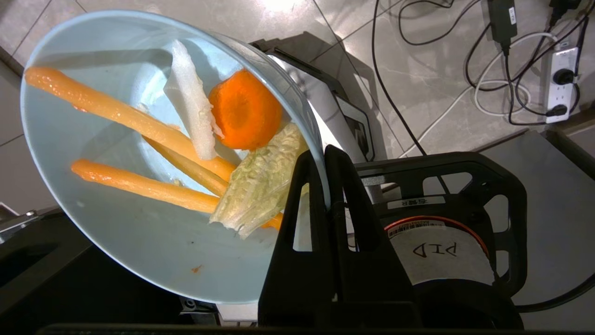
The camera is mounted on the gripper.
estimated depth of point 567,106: 33.4 inches
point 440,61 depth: 33.8 inches
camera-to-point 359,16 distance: 32.5 inches
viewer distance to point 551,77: 32.1 inches
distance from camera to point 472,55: 33.0 inches
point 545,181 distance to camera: 30.6 inches
